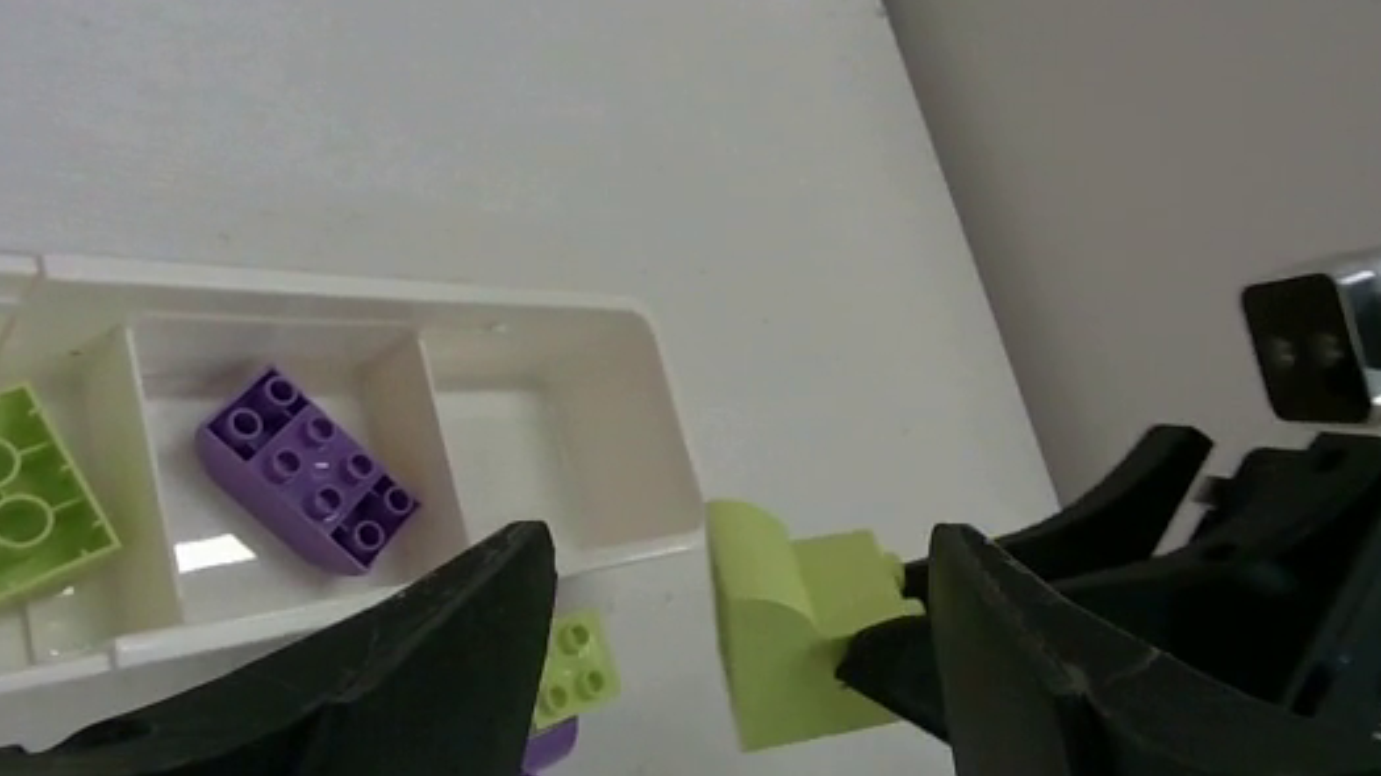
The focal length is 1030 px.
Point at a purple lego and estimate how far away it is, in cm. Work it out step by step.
Position in the image: (272, 451)
Edges: (225, 405), (380, 551)
Size in the image = sqrt((380 - 225)^2 + (551 - 405)^2) = 213 px
Real size: about 6.1 cm
Depth = focal length * real size / size in the image = 1030 * 6.1 / 213 = 29.5 cm
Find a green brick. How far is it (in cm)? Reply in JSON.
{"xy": [27, 522], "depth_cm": 25.0}
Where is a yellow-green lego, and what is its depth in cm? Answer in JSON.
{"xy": [793, 601], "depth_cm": 20.7}
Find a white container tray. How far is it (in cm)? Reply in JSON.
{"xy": [511, 406], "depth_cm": 39.9}
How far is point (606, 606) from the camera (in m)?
0.405
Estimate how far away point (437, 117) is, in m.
0.425
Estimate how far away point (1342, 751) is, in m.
0.067
